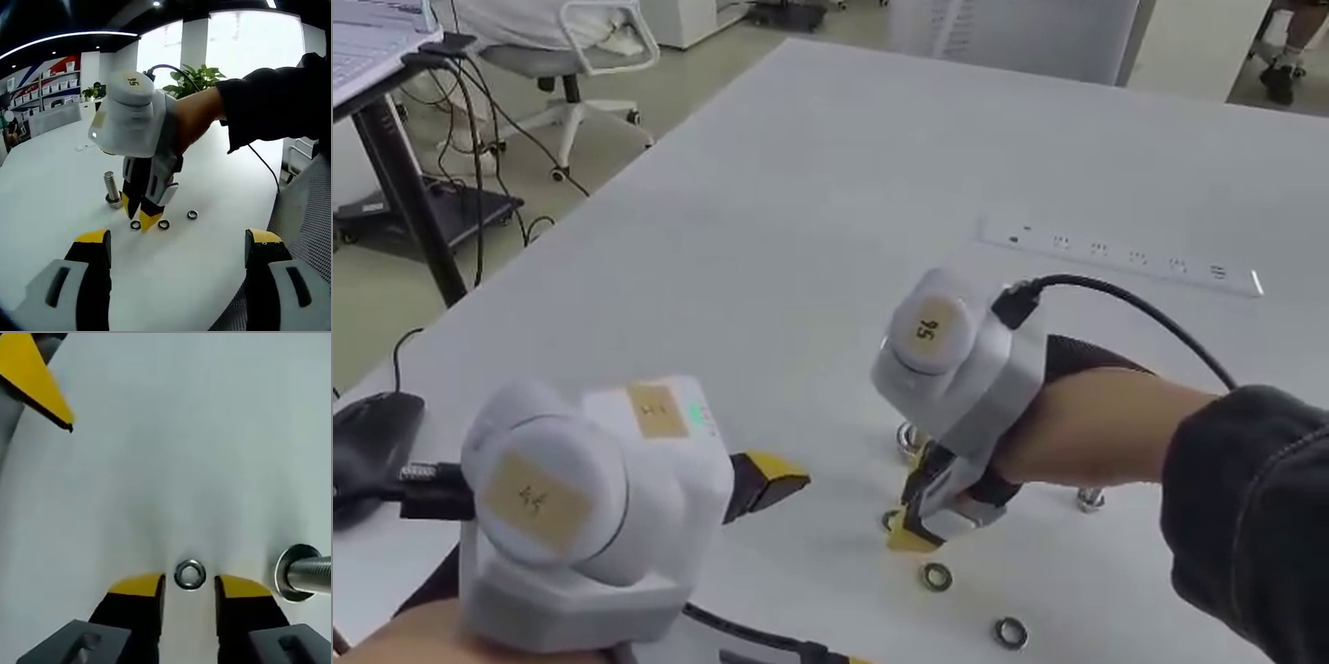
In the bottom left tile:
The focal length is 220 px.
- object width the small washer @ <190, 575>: 0.8 in
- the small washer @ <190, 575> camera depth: 4.8 in
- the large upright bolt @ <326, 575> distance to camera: 2.7 in
